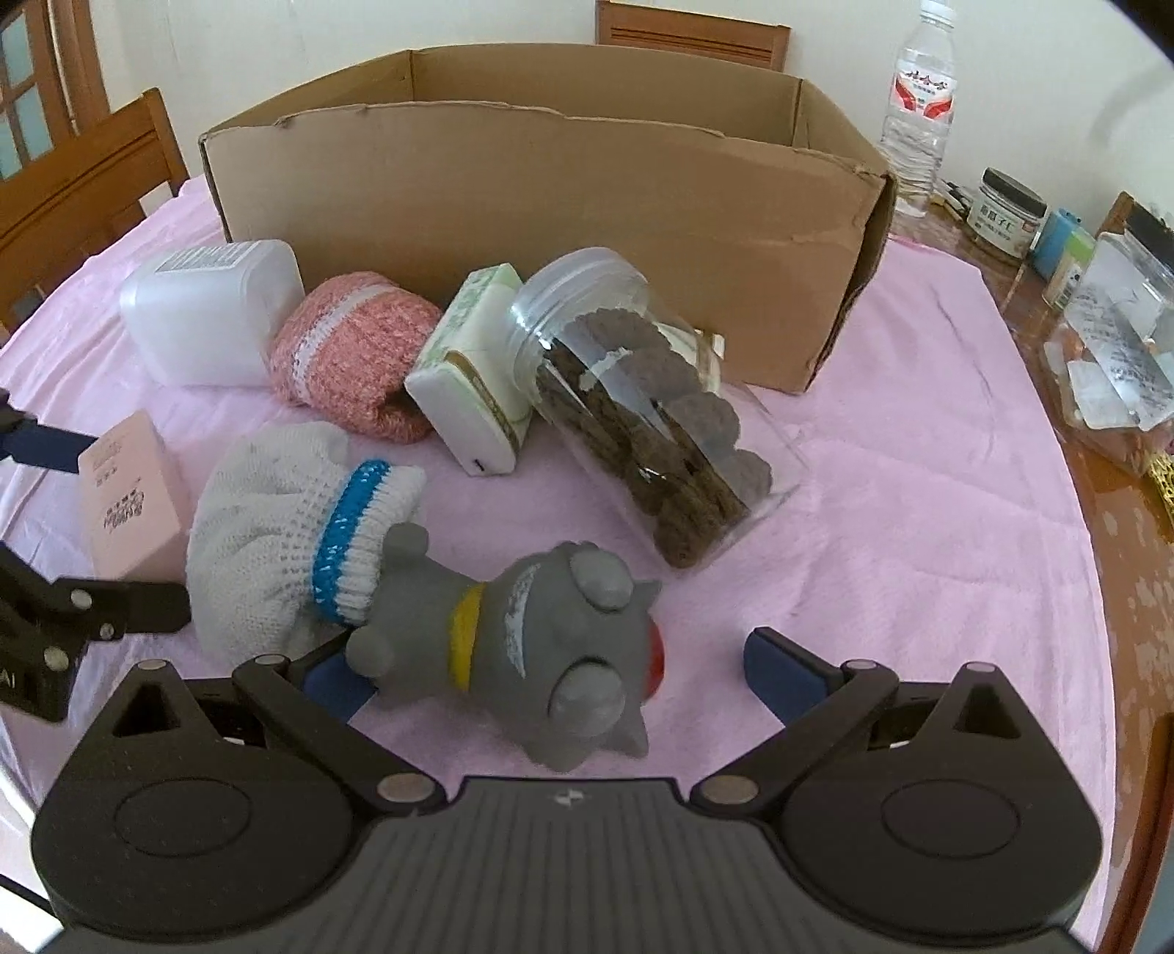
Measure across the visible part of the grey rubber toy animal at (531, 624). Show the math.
True size ≈ 4.3 cm
Opposite edges: (489, 715), (569, 542)
Apparent size = √((569 - 489)² + (715 - 542)²) = 191 px
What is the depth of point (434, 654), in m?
0.115
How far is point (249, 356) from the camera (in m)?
0.190
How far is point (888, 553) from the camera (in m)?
0.168
